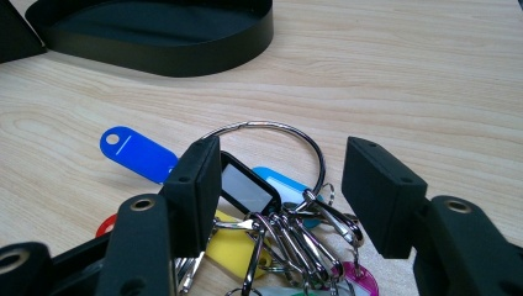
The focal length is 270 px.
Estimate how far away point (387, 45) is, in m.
0.250
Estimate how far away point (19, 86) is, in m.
0.246
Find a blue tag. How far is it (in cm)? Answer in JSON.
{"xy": [126, 147], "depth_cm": 15.2}
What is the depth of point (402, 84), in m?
0.209
